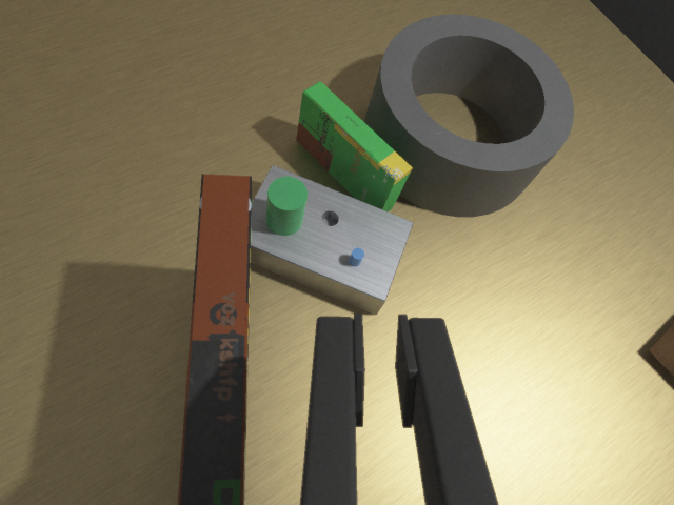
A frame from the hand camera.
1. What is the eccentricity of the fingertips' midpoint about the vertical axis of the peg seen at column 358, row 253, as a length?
about 2.8 in
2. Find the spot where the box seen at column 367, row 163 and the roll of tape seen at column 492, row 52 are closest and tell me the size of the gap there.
about 0.4 in
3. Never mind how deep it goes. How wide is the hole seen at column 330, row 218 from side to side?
about 0.4 in
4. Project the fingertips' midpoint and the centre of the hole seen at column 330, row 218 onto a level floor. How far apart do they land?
about 3.7 in
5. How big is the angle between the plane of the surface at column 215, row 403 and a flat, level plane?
about 0°
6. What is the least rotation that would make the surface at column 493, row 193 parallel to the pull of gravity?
about 0°
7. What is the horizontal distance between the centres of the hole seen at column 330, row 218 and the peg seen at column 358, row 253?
about 1.0 in
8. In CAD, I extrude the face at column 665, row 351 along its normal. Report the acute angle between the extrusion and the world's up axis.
about 90°
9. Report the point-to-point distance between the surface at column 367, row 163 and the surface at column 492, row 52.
about 4.4 in
